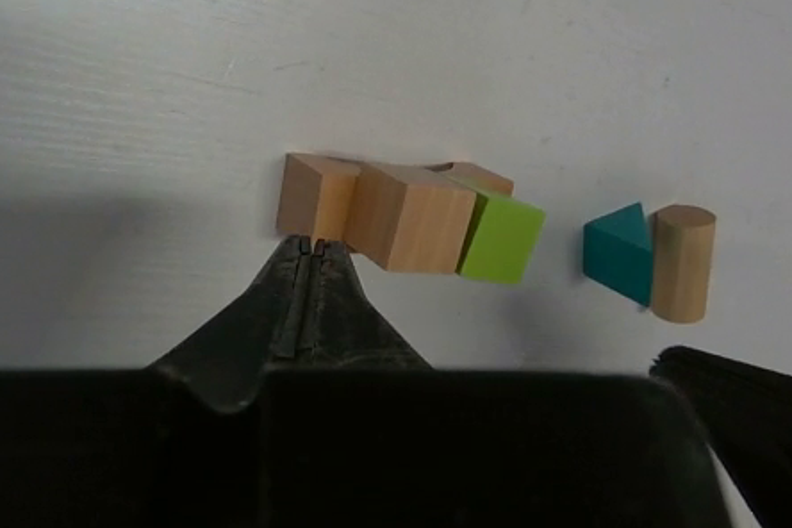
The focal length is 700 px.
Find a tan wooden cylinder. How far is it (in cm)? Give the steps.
Pixel: (684, 227)
Edges: (680, 321), (685, 205)
Size in pixels = sqrt((685 - 680)**2 + (321 - 205)**2) = 116 px
Actual size ~ 5.3 cm
Depth = focal length * actual size / size in pixels = 700 * 5.3 / 116 = 32.0 cm
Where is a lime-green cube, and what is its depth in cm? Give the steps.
Pixel: (505, 227)
Edges: (472, 279), (500, 194)
Size in pixels = sqrt((500 - 472)**2 + (279 - 194)**2) = 89 px
Actual size ~ 2.6 cm
Depth = focal length * actual size / size in pixels = 700 * 2.6 / 89 = 20.4 cm
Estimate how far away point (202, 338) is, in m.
0.091
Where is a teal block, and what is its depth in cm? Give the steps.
Pixel: (616, 239)
Edges: (618, 211), (618, 291)
Size in pixels = 291 - 211 = 80 px
Actual size ~ 3.4 cm
Depth = focal length * actual size / size in pixels = 700 * 3.4 / 80 = 29.8 cm
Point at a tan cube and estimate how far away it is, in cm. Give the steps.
Pixel: (411, 214)
Edges: (352, 205), (465, 234)
Size in pixels = sqrt((465 - 352)**2 + (234 - 205)**2) = 117 px
Actual size ~ 3.3 cm
Depth = focal length * actual size / size in pixels = 700 * 3.3 / 117 = 19.7 cm
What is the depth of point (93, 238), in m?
0.198
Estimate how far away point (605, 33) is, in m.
0.273
